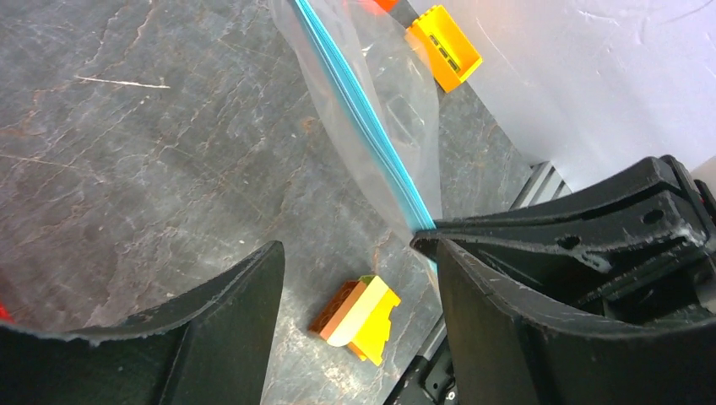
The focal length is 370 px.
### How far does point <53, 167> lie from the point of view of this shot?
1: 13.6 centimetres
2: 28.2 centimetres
2

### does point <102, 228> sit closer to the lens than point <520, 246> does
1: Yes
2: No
2

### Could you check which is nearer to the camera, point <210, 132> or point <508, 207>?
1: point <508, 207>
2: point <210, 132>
2

